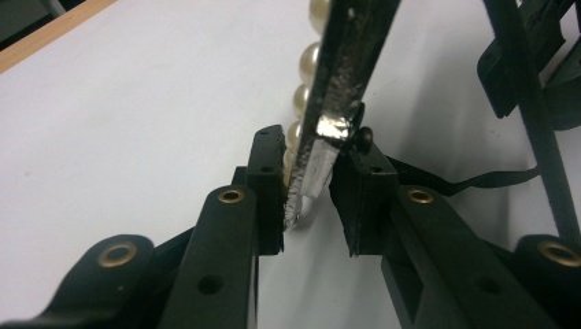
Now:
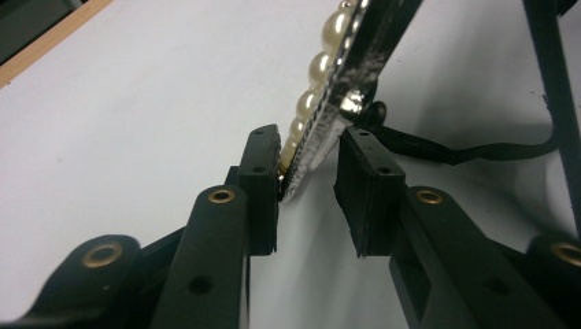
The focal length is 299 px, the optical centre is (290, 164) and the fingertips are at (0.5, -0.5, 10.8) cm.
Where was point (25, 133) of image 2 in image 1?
out of view
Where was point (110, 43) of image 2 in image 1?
[90, 56]
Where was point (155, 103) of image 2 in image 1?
[133, 120]
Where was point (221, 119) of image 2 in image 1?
[199, 141]
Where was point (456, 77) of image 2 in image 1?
[427, 112]
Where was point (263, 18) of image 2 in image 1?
[248, 43]
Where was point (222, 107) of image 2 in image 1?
[202, 129]
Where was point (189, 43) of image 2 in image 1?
[173, 62]
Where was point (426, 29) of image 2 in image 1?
[401, 65]
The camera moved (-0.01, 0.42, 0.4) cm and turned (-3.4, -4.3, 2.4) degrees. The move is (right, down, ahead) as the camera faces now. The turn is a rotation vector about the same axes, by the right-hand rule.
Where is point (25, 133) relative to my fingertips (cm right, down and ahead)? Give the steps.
Same point in image 1: out of view, so can't triangulate
Estimated depth ≈ 21.5 cm
Right of the camera ≈ -19.3 cm
Down from the camera ≈ -2.3 cm
Offset = (right, down, depth) - fingertips = (-19.3, -2.3, 21.5) - (0.5, -0.5, 10.8) = (-19.8, -1.8, 10.7) cm
Between the fingers? no
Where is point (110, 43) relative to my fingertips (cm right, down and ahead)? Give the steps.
Same point in image 1: (90, 56)
Lens distortion: small
With the camera's turn undone = (90, 56) rotated by (3.4, 4.3, -2.4) degrees = (113, 49)
Disparity in y = 49 - 43 = 6 px, too small to triangulate
Estimated depth ≈ 27.1 cm
Right of the camera ≈ -16.6 cm
Down from the camera ≈ -11.2 cm
Offset = (right, down, depth) - fingertips = (-16.6, -11.2, 27.1) - (0.5, -0.5, 10.8) = (-17.1, -10.7, 16.3) cm
Between the fingers? no
